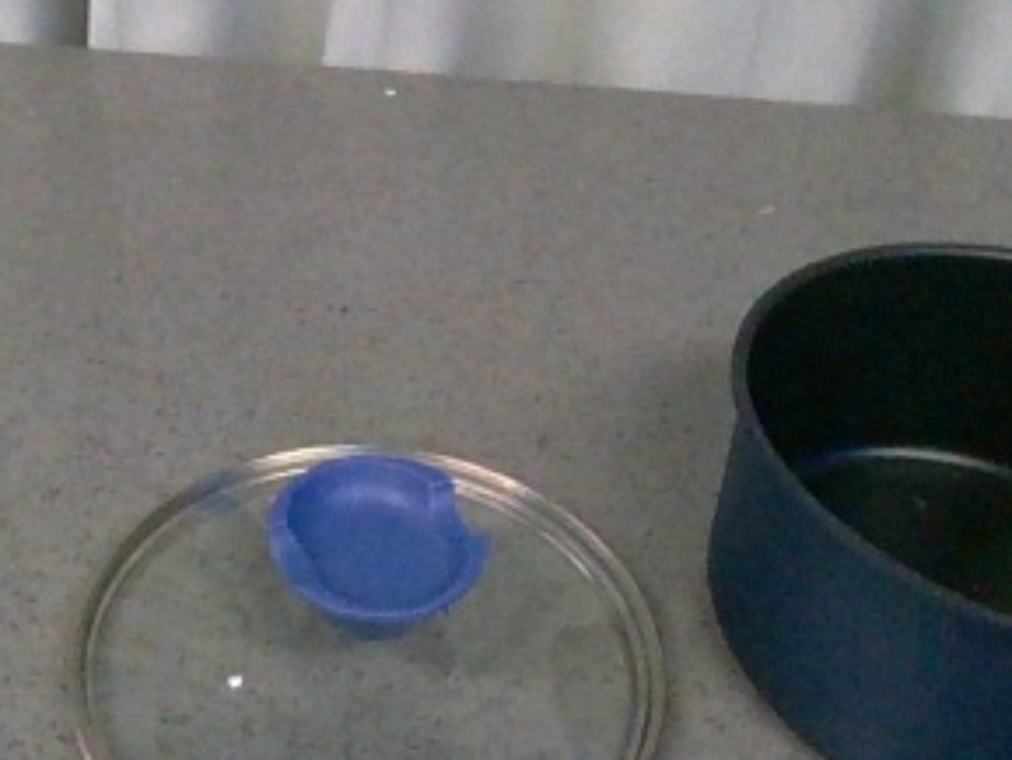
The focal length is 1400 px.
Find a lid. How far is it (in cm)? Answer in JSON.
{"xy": [376, 677], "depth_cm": 39.7}
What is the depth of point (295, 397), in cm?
50.7
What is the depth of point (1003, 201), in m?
0.641
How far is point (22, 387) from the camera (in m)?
0.512
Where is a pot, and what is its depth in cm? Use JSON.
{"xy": [943, 404], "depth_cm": 46.6}
